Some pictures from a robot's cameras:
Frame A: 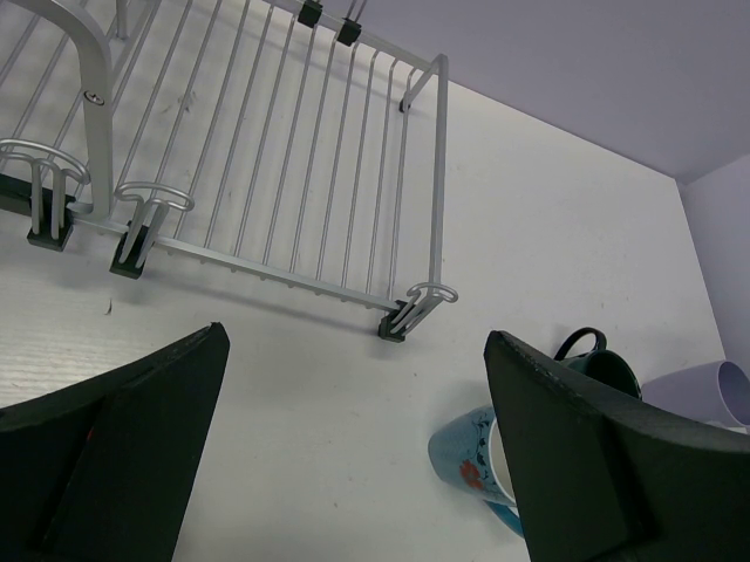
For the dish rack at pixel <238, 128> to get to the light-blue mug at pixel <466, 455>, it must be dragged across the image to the right.
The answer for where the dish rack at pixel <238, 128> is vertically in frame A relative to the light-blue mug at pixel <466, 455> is up.
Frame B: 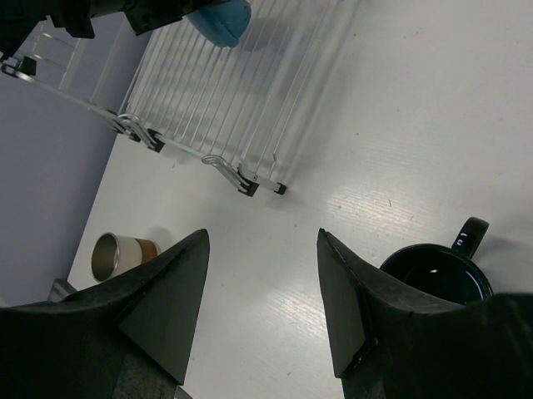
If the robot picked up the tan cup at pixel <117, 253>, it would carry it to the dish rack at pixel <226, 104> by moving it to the right in the frame.
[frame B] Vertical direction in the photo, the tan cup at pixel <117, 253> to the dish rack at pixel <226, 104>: up.
